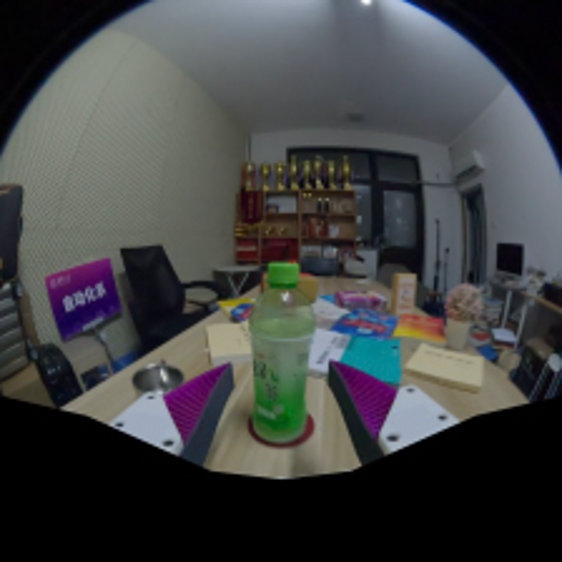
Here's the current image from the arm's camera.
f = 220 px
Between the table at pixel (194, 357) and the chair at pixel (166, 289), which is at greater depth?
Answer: The chair.
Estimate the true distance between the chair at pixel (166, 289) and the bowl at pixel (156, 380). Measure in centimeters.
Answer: ~133.8 centimeters.
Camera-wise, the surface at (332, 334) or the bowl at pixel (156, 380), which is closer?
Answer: The bowl at pixel (156, 380).
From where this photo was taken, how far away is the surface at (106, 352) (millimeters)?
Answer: ~890 millimeters.
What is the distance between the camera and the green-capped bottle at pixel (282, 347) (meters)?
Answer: ~0.190 meters.
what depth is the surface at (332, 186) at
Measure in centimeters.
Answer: ~297.8 centimeters.
